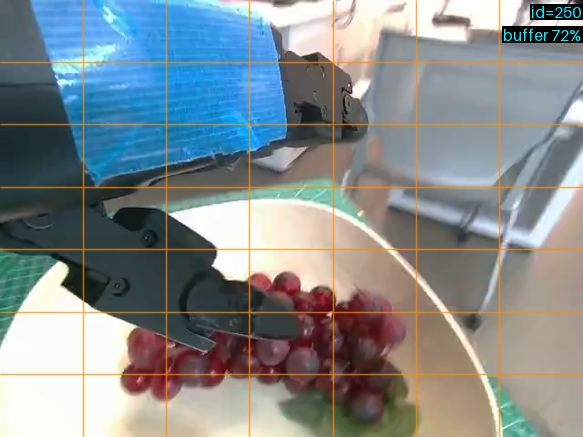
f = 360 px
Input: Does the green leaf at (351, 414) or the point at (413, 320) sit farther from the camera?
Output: The point at (413, 320), I'd say.
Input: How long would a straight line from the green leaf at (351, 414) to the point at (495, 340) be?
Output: They're about 1.108 m apart.
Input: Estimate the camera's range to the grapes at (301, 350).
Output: 0.205 m, roughly.
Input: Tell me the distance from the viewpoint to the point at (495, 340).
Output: Roughly 1.093 m from the viewpoint.
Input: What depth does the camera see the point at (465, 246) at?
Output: 1.480 m from the camera.
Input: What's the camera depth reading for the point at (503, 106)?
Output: 0.910 m.
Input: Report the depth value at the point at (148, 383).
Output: Depth: 0.197 m.
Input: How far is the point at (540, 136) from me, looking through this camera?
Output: Somewhere near 0.904 m.
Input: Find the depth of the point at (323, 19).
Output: 1.763 m, roughly.
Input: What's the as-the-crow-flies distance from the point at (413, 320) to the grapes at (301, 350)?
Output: My estimate is 0.078 m.
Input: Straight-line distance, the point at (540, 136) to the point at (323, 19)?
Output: It comes to 1.255 m.
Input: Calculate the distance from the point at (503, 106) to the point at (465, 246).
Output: 0.720 m
